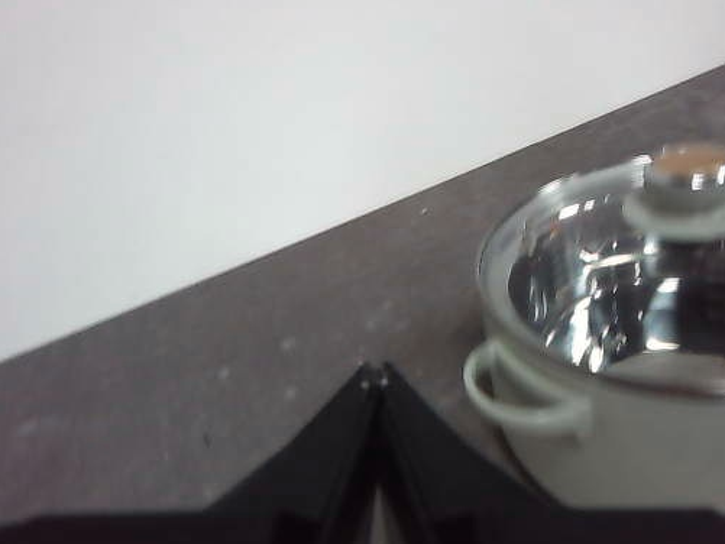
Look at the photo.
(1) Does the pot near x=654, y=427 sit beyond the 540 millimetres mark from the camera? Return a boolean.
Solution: False
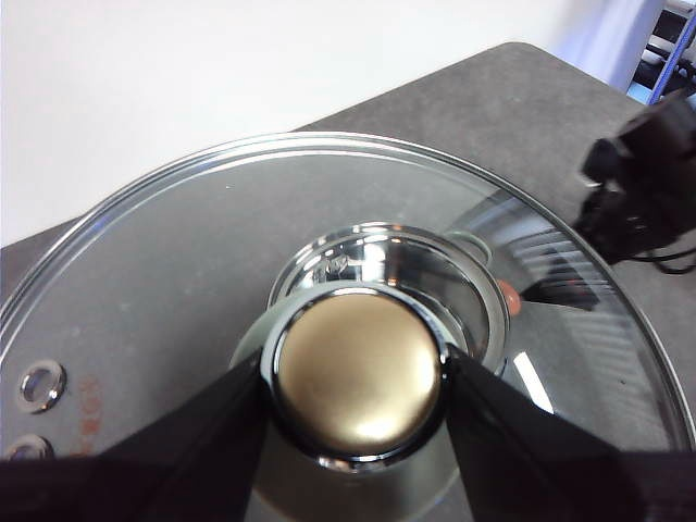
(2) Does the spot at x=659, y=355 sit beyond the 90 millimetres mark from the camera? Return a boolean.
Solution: True
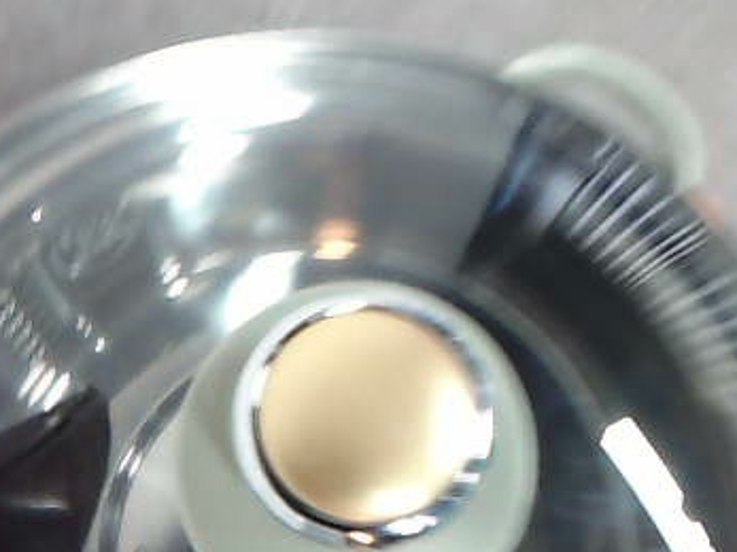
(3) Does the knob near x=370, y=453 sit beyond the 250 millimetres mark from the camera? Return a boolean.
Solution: False
